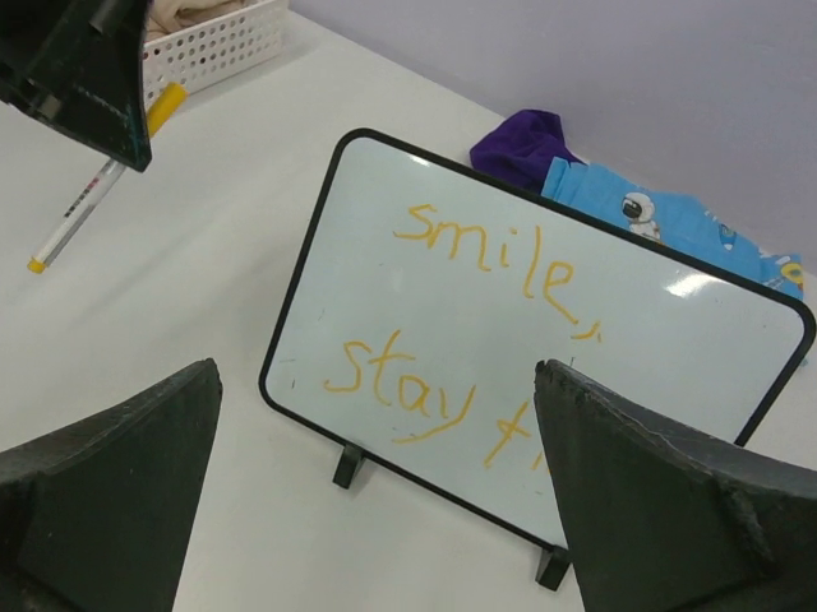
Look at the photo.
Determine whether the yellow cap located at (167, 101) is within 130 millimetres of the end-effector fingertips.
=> No.
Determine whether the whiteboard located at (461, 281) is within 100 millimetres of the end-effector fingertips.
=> No.
